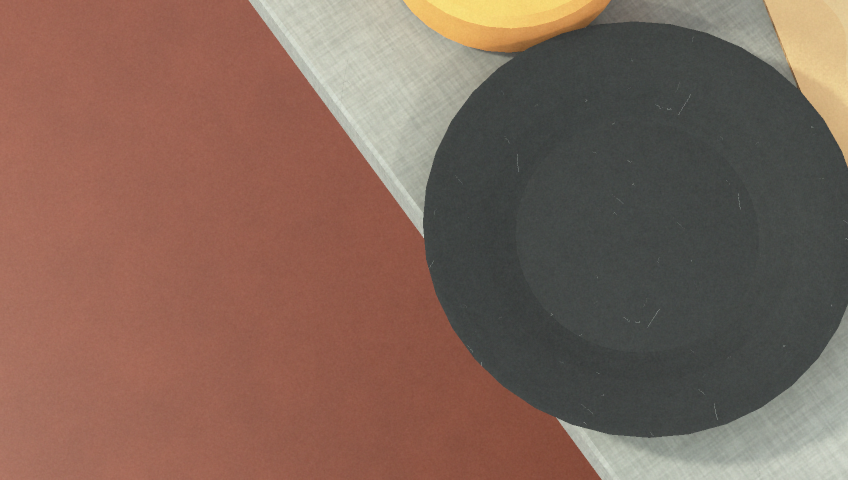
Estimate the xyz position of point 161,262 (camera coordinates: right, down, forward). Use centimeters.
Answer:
(-23.7, 2.0, 168.5)

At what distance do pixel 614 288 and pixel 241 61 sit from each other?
98.1cm

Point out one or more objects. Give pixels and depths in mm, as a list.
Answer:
- plate [640,229]: 822 mm

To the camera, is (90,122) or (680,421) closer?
(680,421)

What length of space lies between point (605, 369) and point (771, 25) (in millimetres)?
183

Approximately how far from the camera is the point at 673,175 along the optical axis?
82.9cm

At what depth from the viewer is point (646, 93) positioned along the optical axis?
0.836 meters

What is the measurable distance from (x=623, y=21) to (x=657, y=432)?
0.197m

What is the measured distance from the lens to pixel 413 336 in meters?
1.662

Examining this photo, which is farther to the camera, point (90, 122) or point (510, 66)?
point (90, 122)

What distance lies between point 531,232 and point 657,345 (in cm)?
7.4

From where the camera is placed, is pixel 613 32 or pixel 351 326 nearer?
pixel 613 32

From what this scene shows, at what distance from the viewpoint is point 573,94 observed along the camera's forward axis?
83.4cm

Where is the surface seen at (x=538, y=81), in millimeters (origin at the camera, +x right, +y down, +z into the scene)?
(51, -71, 830)

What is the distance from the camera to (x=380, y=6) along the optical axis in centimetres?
85.9

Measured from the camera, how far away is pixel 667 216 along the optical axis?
0.824 metres

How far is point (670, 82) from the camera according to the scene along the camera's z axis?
83.4 cm

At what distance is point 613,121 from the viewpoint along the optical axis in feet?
2.746
